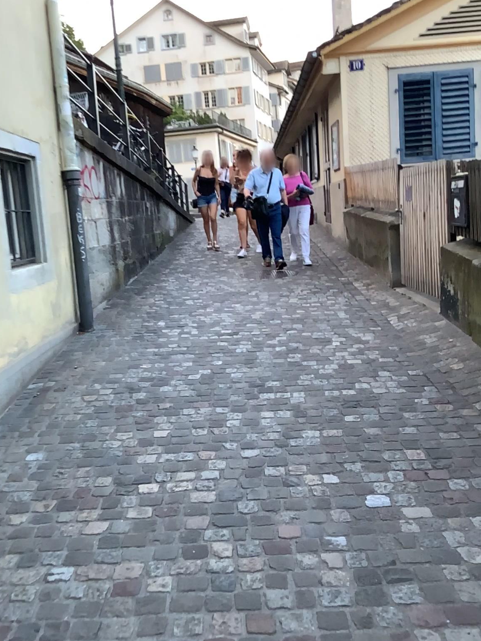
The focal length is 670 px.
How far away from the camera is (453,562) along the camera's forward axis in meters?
2.26

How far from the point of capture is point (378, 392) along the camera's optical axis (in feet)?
12.9

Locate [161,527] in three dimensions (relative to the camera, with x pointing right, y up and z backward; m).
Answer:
(-0.30, -0.78, -2.55)

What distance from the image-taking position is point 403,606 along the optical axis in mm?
2056

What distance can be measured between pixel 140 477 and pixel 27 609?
2.99 feet

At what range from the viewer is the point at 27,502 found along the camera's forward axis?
2.80m

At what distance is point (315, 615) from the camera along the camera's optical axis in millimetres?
2025

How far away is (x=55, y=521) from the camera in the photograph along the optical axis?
2637 mm

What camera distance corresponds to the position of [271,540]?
2.43 metres

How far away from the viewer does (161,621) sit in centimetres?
203

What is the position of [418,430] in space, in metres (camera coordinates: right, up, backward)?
(0.90, -0.55, -3.36)

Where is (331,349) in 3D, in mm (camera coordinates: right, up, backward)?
(666, -209, -4886)

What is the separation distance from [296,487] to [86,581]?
967 millimetres

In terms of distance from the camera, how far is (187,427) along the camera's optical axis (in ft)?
11.6

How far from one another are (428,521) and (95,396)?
7.34 ft
